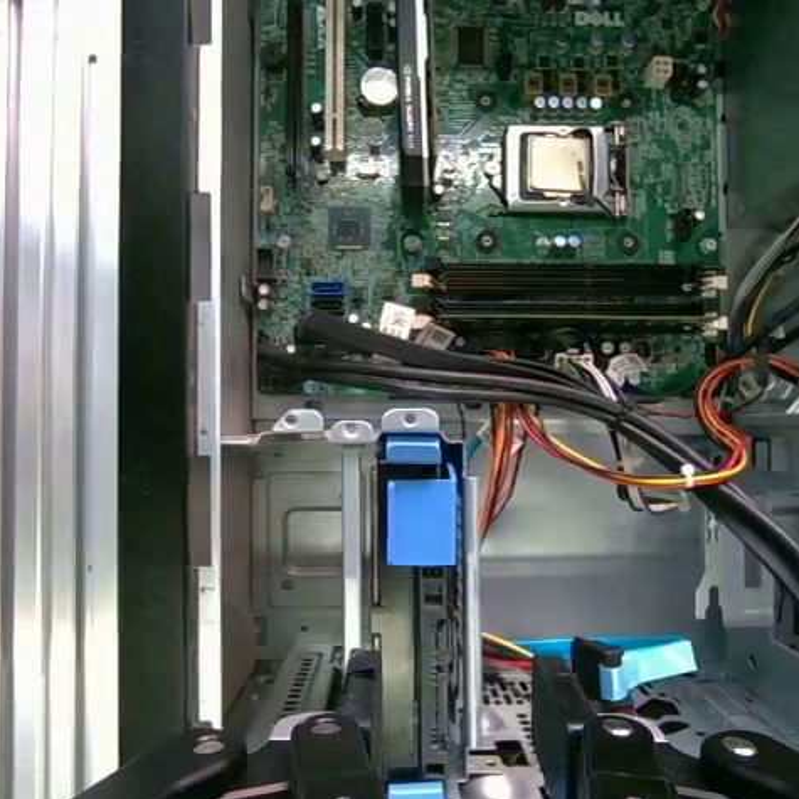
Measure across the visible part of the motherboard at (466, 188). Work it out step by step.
Physical span ≈ 24.4 cm
Opposite edges: (257, 180), (719, 198)
Span in pixels = sqrt((719 - 257)^2 + (198 - 180)^2) = 462 px
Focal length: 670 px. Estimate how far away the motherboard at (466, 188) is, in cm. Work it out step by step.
Distance = focal length * physical span / span in pixels = 670 * 24.4 / 462 = 35.4 cm
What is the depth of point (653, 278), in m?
0.34
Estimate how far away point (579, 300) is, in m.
0.34
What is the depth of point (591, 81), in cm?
34.9
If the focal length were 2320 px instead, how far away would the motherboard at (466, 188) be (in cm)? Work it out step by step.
Distance = focal length * physical span / span in pixels = 2320 * 24.4 / 462 = 122.5 cm
